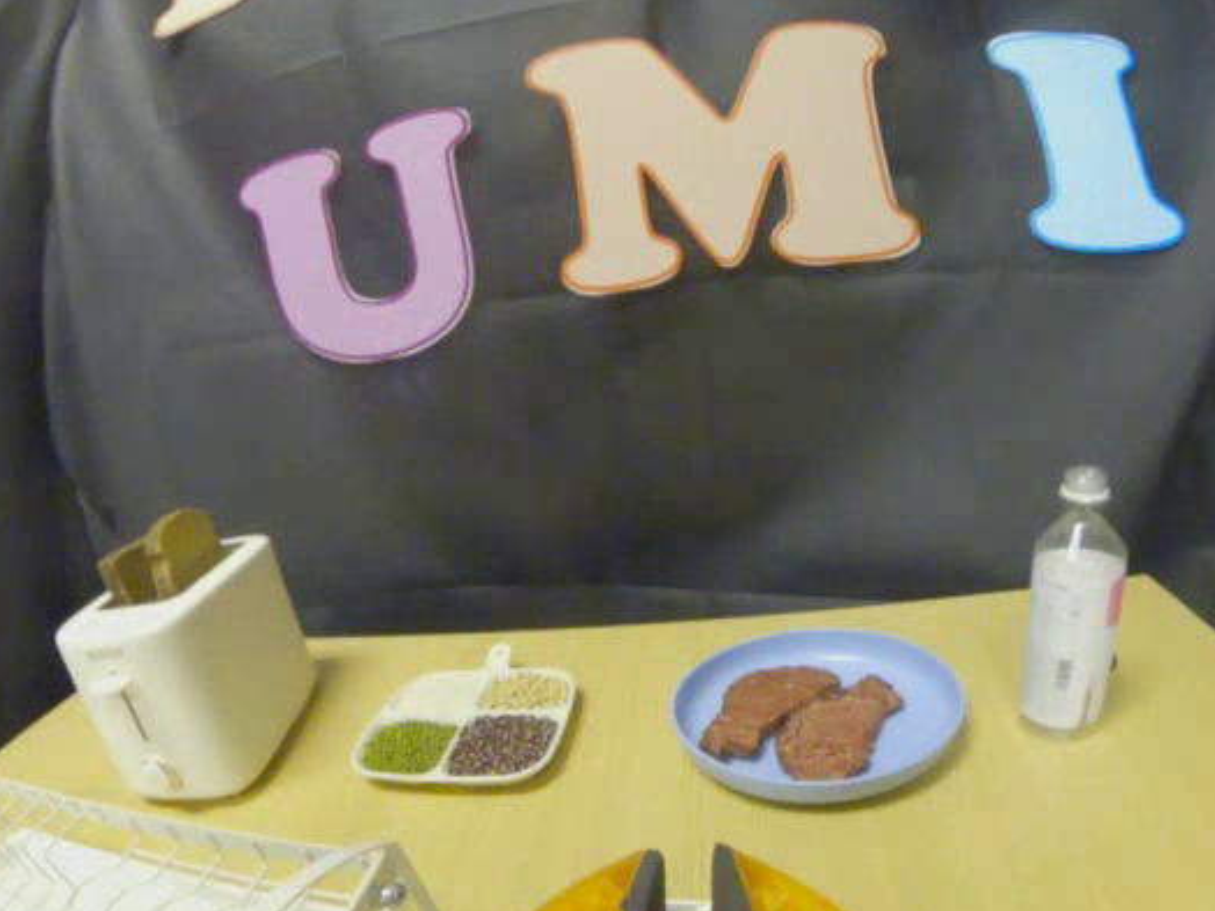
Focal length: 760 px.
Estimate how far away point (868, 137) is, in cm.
62.0
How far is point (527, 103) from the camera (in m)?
0.635
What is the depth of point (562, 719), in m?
0.541
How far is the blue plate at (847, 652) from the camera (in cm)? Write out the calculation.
Actual size ~ 20.2 cm
Edge pixels: (673, 716), (963, 716)
Size in the image = 963 - 673 = 290 px
Depth = focal length * actual size / size in the image = 760 * 20.2 / 290 = 52.9 cm
